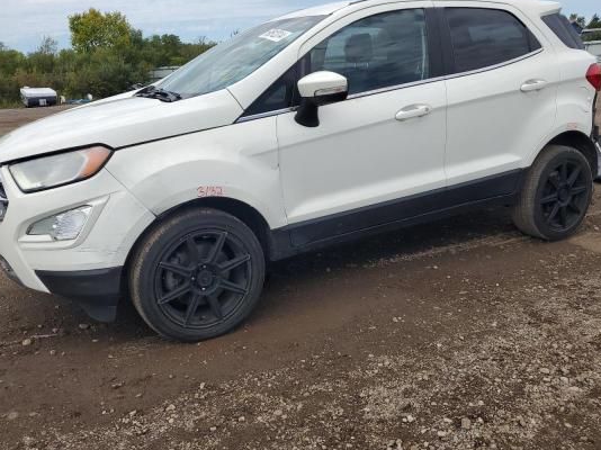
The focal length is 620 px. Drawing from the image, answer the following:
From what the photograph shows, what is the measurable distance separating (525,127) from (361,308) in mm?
1844

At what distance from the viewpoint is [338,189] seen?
3.88 m

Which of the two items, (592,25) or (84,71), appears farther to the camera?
(592,25)

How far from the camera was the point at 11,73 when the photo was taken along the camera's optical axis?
188 feet

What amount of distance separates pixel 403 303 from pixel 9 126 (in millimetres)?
19682

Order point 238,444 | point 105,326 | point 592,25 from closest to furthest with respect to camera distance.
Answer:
point 238,444
point 105,326
point 592,25

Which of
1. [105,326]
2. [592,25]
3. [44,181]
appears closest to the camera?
[44,181]

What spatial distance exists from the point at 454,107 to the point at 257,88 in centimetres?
141

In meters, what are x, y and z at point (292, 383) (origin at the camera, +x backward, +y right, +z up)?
(-3.14, -0.04, -0.80)

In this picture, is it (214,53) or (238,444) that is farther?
(214,53)

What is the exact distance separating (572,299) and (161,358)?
2551 mm

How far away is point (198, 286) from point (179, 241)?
11.5 inches

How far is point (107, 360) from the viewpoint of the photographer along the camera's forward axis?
3475 mm

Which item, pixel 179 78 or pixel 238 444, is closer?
pixel 238 444

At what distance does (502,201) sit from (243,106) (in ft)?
7.24

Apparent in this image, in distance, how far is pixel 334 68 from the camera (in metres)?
3.85

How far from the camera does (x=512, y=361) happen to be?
3234 mm

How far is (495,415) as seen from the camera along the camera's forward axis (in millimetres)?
2794

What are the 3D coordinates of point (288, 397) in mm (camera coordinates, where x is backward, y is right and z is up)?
(-3013, -58, -833)

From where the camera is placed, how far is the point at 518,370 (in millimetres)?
3145

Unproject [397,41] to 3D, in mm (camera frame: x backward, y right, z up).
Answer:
(-4085, 645, 1221)

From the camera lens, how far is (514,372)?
312cm

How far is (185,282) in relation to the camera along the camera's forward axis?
137 inches
